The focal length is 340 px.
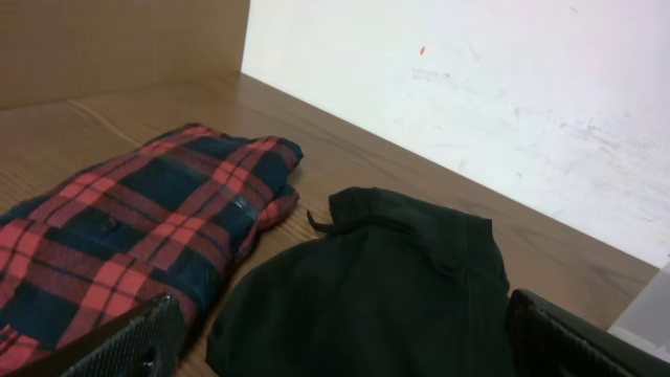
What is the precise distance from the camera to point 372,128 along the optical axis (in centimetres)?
65.2

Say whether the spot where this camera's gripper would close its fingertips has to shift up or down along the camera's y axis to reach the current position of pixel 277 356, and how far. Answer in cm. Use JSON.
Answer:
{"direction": "down", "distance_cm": 7.0}

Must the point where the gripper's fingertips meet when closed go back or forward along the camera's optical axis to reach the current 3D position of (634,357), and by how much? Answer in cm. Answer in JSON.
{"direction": "back", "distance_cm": 3.4}

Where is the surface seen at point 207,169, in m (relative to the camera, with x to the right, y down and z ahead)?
(-0.118, -0.019, 0.310)

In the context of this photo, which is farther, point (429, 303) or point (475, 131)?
point (475, 131)

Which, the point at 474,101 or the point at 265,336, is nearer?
the point at 265,336

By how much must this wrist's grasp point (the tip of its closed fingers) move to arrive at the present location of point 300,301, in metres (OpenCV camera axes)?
(-0.025, 0.048, 0.153)

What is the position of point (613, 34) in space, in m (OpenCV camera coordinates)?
(0.375, -0.210, 0.455)

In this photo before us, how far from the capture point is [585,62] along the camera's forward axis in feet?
1.572

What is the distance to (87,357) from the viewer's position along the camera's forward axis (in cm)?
6.6

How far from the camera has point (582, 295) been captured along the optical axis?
16.17 inches

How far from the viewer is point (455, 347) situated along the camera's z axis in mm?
237

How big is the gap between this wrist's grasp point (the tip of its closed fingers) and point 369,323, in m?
0.152

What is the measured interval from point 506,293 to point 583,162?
13.52 inches

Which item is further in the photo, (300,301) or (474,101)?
(474,101)

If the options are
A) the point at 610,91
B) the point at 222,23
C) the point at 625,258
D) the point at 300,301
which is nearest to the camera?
the point at 300,301

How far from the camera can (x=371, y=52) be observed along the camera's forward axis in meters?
0.601

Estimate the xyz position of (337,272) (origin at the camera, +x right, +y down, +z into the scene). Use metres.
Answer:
(0.000, 0.067, 0.273)

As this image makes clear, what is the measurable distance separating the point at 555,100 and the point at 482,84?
0.109m

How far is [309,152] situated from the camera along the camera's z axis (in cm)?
51.6

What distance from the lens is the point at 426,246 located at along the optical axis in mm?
325

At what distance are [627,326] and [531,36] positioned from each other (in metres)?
0.396

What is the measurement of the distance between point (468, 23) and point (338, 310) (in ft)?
1.603

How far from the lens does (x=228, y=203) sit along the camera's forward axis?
292mm

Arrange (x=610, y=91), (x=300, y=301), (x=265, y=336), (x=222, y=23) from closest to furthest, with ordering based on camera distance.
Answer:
(x=265, y=336)
(x=300, y=301)
(x=610, y=91)
(x=222, y=23)

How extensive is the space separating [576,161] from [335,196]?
0.398 m

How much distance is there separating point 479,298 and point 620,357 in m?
0.245
